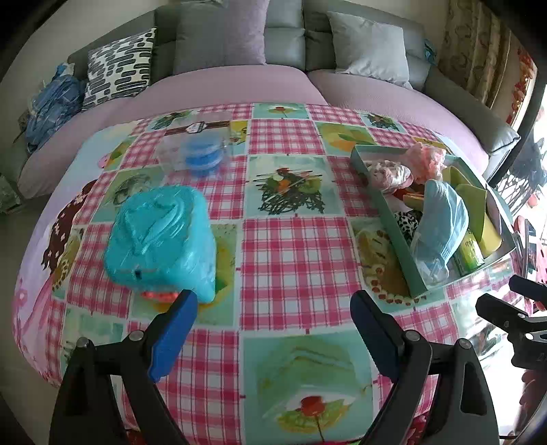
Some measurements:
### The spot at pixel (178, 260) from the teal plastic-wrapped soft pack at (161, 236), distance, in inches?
The distance is about 0.9 in.

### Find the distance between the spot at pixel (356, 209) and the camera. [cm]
It's about 25.2 cm away.

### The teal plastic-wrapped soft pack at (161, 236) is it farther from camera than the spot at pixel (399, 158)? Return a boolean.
False

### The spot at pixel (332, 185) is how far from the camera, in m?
That's 0.274 m.

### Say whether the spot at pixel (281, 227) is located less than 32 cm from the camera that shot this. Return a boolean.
True

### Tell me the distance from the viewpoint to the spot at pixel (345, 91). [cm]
Approximately 53.6 cm.

